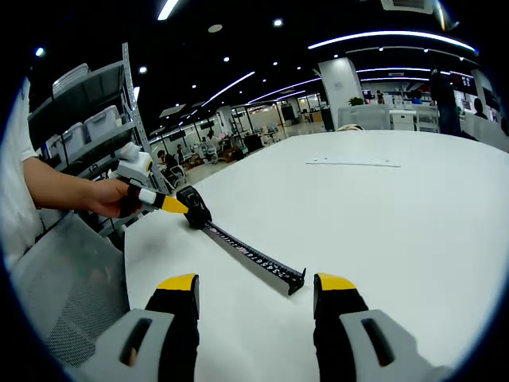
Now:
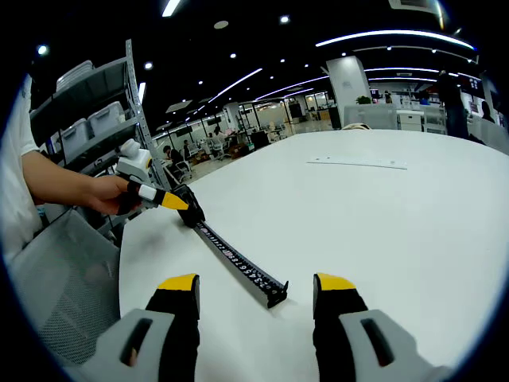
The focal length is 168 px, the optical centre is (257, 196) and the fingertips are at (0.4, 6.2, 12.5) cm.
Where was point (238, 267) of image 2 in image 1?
[255, 261]
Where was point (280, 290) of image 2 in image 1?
[298, 277]
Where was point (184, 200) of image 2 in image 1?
[189, 201]
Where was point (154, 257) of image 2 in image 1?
[160, 259]
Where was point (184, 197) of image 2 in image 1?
[191, 199]
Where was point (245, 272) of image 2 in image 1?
[262, 265]
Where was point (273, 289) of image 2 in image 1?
[291, 277]
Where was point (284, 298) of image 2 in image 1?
[301, 285]
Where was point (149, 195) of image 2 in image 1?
[148, 199]
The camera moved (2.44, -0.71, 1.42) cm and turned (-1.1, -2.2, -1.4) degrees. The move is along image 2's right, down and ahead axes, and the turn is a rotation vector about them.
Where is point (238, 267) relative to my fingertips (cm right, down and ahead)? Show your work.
Same point in image 1: (255, 261)
Lens distortion: small
Corrected for the turn = (255, 261) rotated by (1.1, 2.2, 1.4) degrees = (260, 257)
Parallax in x = 260 - 238 = 22 px
Pixels from centre = 260 - 257 = 3 px
Depth = (focal length * move right - pixels from centre * move ahead) / parallax = (168 * 2.44 - 3 * 1.42) / 22 = (409.92 - 4.26) / 22 = 405.66 / 22 = 18.4 cm
Right of the camera ≈ -2.2 cm
Down from the camera ≈ 8.4 cm
From the fingertips = (right, down, depth) - fingertips = (-2.2, 8.4, 18.4) - (0.4, 6.2, 12.5) = (-2.6, 2.2, 5.9) cm
Would closing now pinch that exact spot? no
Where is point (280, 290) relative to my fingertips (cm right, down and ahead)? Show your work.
Same point in image 1: (298, 277)
Lens distortion: significant, but it mostly cancels in the depth
Corrected for the turn = (298, 277) rotated by (1.1, 2.2, 1.4) degrees = (303, 275)
Parallax in x = 303 - 280 = 23 px
Pixels from centre = 303 - 257 = 46 px
Depth = (focal length * move right - pixels from centre * move ahead) / parallax = (168 * 2.44 - 46 * 1.42) / 23 = (409.92 - 65.32) / 23 = 344.6 / 23 = 15.0 cm
Right of the camera ≈ 2.3 cm
Down from the camera ≈ 9.5 cm
From the fingertips = (right, down, depth) - fingertips = (2.3, 9.5, 15.0) - (0.4, 6.2, 12.5) = (1.9, 3.3, 2.5) cm
Would closing now pinch that exact spot? no
